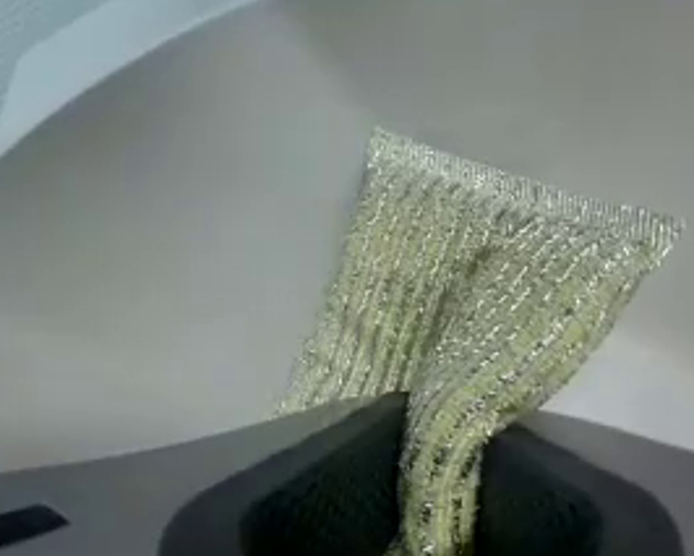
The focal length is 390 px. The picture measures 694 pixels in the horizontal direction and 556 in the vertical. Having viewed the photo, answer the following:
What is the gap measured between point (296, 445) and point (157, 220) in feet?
0.23

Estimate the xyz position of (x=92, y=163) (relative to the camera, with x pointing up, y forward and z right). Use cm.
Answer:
(2.6, 9.1, -6.5)

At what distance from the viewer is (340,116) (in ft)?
0.35

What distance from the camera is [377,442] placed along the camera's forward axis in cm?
9.7

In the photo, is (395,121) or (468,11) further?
(395,121)

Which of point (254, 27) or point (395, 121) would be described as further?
point (395, 121)

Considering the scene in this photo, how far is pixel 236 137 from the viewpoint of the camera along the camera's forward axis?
103 millimetres

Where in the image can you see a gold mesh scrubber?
(489, 275)

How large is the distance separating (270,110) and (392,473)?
102 millimetres

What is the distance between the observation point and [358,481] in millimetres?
92

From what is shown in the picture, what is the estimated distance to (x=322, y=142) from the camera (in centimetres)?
11.1

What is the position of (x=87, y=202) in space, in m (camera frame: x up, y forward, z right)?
(0.017, 0.096, -0.068)

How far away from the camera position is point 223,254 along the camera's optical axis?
119 millimetres

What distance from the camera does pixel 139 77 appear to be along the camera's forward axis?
0.08 metres

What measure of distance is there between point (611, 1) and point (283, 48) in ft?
0.28

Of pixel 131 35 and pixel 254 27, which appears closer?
pixel 254 27

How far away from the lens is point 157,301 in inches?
4.70
